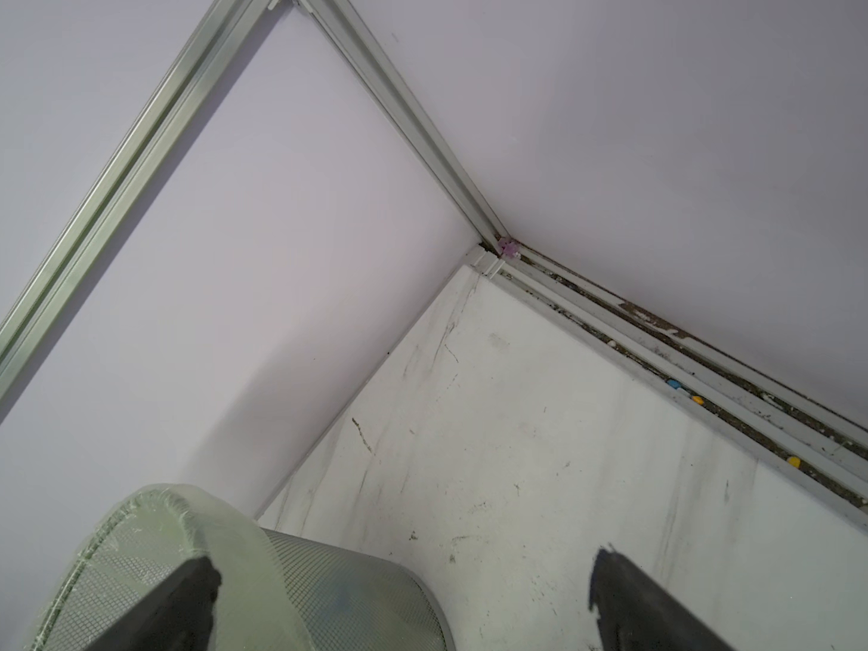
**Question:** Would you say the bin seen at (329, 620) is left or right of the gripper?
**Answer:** Going by the photo, left.

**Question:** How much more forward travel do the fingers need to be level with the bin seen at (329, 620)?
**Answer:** 4.4 inches more.

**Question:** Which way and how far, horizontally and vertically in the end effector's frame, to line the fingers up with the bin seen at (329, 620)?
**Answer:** Go 2.0 inches left and 7.9 inches down.

